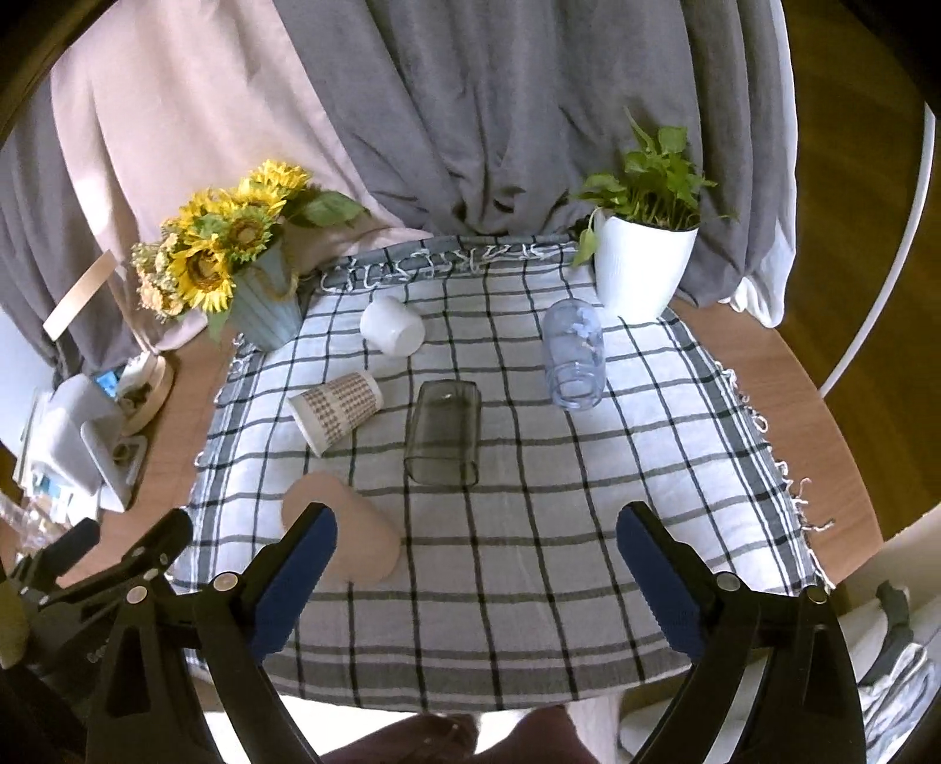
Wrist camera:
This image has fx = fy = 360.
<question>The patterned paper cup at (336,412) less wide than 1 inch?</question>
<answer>no</answer>
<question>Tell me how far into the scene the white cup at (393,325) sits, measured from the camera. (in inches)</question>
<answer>16.6 inches</answer>
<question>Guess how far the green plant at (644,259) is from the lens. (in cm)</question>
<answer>37.9 centimetres</answer>
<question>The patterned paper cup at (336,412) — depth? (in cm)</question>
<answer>35.0 centimetres</answer>
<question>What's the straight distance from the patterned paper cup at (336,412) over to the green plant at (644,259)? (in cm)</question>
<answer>39.2 centimetres</answer>
